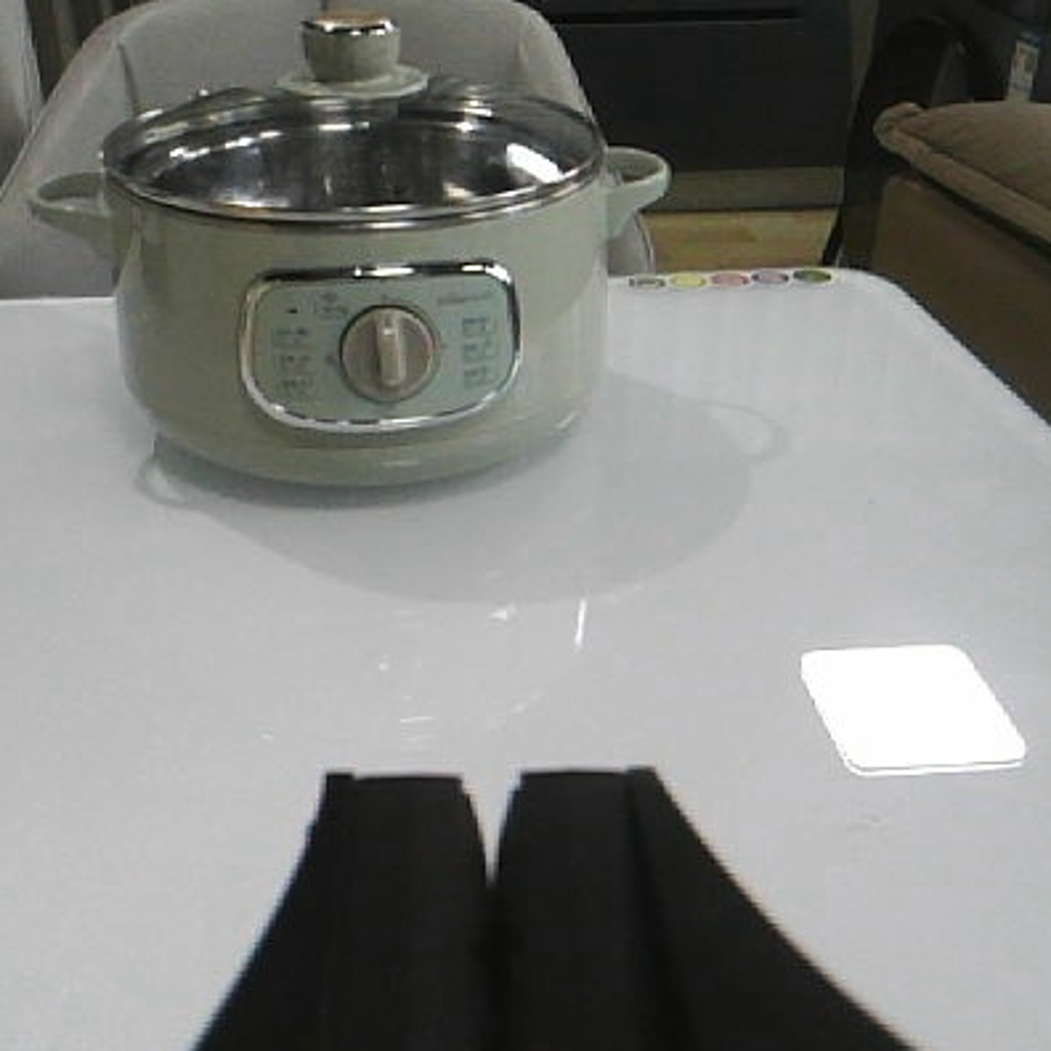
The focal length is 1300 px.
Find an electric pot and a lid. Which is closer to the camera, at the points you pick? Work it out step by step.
Electric pot: at (354, 248), depth ≈ 53.6 cm
Lid: at (364, 141), depth ≈ 61.3 cm
Compare the depths: 53.6 < 61.3
Answer: electric pot
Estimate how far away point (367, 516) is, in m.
0.602
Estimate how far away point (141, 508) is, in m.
0.610
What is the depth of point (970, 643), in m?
0.519
